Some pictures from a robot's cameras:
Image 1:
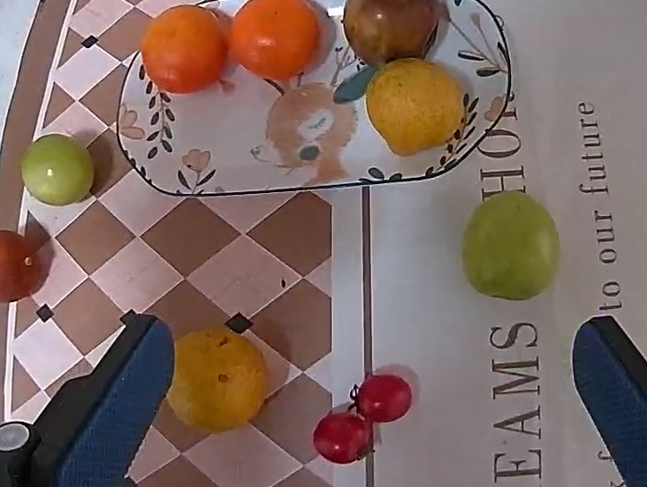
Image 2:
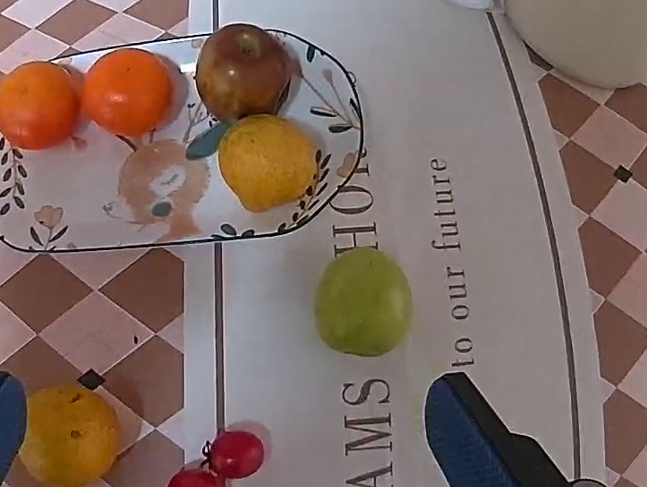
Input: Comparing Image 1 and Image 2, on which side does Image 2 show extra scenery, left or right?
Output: right
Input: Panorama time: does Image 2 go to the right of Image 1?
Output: yes
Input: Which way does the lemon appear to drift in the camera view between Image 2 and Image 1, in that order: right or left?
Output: right
